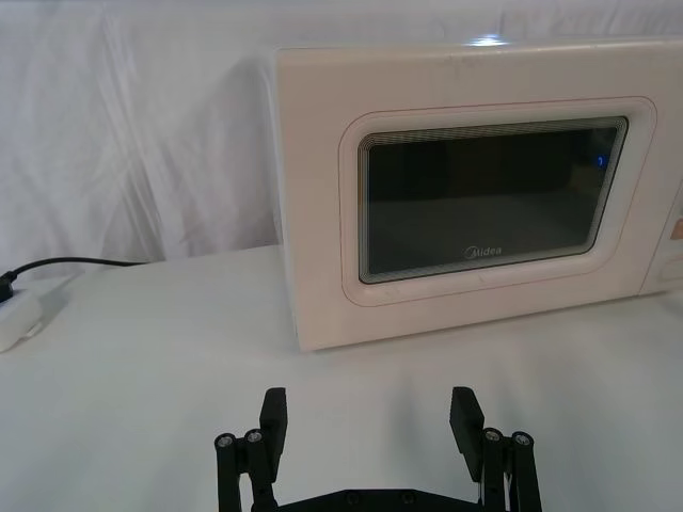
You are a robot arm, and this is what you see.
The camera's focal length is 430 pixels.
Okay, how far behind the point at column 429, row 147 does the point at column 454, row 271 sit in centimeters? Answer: Close to 6.6 cm.
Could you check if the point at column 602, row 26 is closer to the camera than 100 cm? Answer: Yes
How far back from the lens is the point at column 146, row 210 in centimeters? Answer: I'd say 58.6 cm.
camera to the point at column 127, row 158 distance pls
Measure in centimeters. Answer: It's roughly 55.0 cm from the lens.
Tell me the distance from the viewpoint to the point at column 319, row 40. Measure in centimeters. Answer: The point at column 319, row 40 sits about 55.6 cm away.
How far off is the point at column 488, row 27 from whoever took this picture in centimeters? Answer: It's roughly 60.9 cm from the lens.
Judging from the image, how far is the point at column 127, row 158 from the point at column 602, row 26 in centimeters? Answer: Roughly 73.5 cm in a straight line.
